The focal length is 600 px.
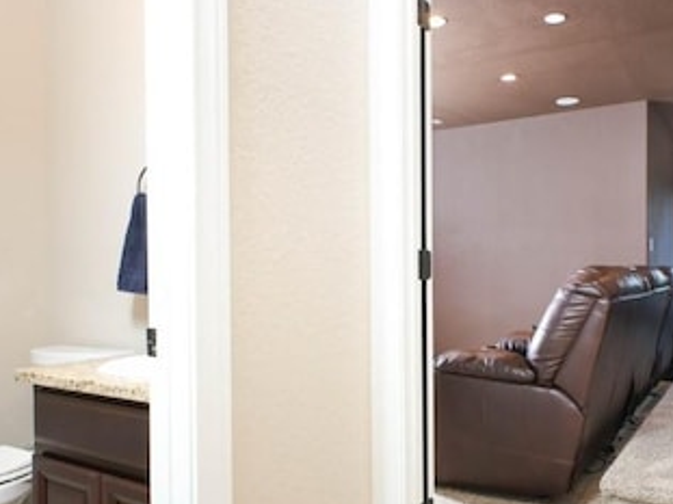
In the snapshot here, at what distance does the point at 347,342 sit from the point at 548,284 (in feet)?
15.2

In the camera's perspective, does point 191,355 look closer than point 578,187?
Yes

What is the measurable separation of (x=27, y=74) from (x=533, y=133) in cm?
466

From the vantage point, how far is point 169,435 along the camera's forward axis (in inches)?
46.1

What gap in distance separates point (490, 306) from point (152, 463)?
5290mm

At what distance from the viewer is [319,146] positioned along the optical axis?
59.2 inches

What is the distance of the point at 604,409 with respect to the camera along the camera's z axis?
2758mm

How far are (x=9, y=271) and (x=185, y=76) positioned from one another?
1.81m

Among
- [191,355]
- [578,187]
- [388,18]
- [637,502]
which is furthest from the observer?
[578,187]

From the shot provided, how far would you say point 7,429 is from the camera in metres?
2.55

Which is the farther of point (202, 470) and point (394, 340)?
point (394, 340)

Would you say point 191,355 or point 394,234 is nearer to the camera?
point 191,355

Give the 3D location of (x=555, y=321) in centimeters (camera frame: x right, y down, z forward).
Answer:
(97, 31, 256)

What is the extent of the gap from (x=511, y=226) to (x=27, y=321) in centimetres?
464

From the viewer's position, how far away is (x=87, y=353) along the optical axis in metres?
2.26

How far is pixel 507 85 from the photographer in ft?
16.2

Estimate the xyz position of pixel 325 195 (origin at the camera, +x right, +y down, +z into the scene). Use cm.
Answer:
(-2, -14, 152)

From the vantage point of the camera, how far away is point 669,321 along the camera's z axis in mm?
4304

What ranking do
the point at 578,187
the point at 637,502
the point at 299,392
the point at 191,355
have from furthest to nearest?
the point at 578,187 → the point at 637,502 → the point at 299,392 → the point at 191,355

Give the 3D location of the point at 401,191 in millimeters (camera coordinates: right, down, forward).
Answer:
(183, -163, 1646)

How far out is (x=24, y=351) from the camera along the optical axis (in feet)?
8.55

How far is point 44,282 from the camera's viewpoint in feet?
8.80

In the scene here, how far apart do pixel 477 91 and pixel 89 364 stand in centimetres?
412
